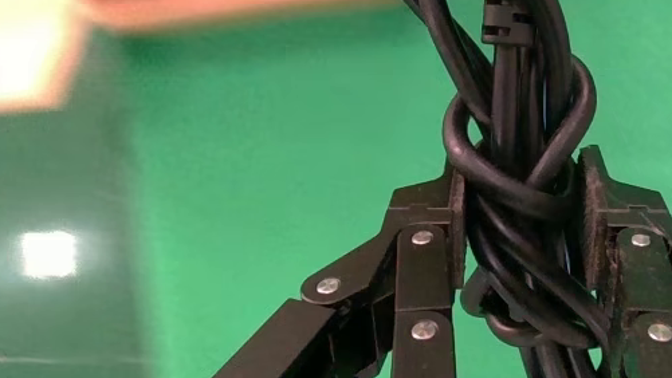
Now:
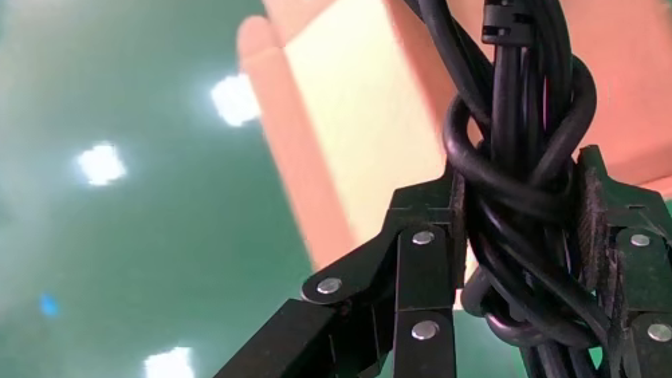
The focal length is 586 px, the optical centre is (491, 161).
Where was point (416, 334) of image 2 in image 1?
on the gripper
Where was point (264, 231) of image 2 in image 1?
out of view
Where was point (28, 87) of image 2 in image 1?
out of view
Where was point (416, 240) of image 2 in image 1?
on the gripper
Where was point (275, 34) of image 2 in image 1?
out of view
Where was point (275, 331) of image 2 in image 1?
on the gripper
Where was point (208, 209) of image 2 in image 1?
out of view
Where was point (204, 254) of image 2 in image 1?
out of view
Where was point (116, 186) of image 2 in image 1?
out of view
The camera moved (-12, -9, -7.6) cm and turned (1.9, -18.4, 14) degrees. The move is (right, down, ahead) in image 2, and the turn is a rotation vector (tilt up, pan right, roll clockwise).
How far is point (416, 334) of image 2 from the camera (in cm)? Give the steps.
Match in image 1: it moves with the camera, so can't triangulate
Estimated depth: about 9.5 cm
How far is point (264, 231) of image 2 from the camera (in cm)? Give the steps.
Match in image 1: out of view, so can't triangulate
Estimated depth: about 58.4 cm
